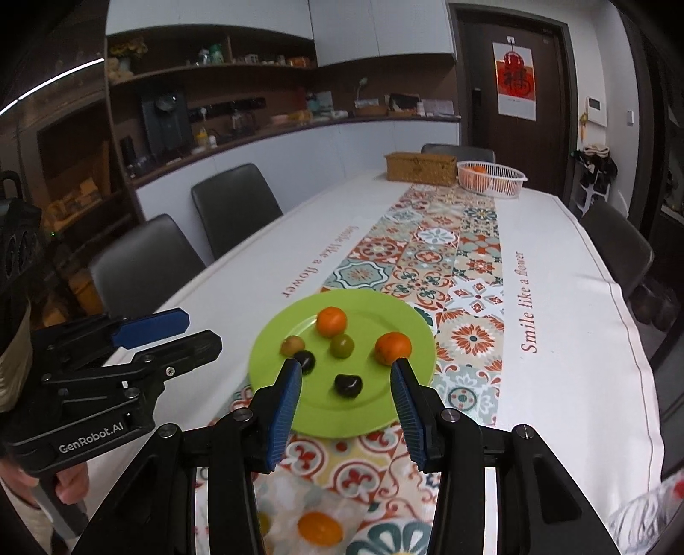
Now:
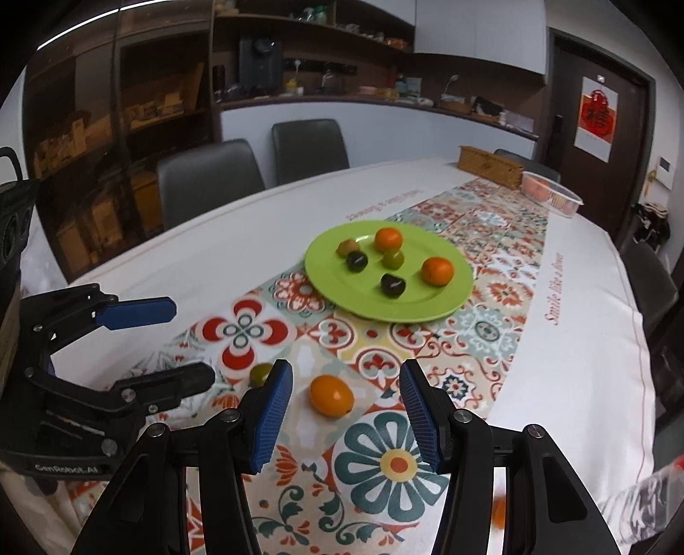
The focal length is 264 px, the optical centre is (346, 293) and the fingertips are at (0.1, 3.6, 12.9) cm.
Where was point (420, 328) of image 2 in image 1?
[390, 425]
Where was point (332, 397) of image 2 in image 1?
[321, 531]
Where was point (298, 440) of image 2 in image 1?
out of view
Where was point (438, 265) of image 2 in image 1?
[392, 345]
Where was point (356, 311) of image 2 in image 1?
[318, 434]
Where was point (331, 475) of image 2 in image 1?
out of view
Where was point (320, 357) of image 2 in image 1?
[298, 487]
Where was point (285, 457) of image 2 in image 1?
out of view
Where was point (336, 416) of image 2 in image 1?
[330, 544]
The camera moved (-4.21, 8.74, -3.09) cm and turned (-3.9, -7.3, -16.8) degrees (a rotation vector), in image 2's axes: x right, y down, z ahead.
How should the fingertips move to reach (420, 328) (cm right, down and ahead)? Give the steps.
In image 1: (390, 425)
Lens distortion: too large to triangulate
Estimated depth ≈ 27.0 cm
Right of the camera ≈ 7.9 cm
Down from the camera ≈ 3.7 cm
From the fingertips = (right, down, depth) − fingertips = (7.9, 3.7, 27.0) − (0.1, 3.6, 12.9) = (7.8, 0.1, 14.1) cm
Would the fingertips close on that exact spot? no
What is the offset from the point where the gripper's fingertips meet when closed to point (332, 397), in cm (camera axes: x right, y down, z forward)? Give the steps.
In image 1: (321, 531)
Lens distortion: too large to triangulate
Estimated depth ≈ 18.3 cm
Right of the camera ≈ -1.0 cm
Down from the camera ≈ 7.6 cm
From the fingertips = (right, down, depth) − fingertips = (-1.0, 7.6, 18.3) − (0.1, 3.6, 12.9) = (-1.1, 4.0, 5.4) cm
Would the fingertips close on that exact spot? no
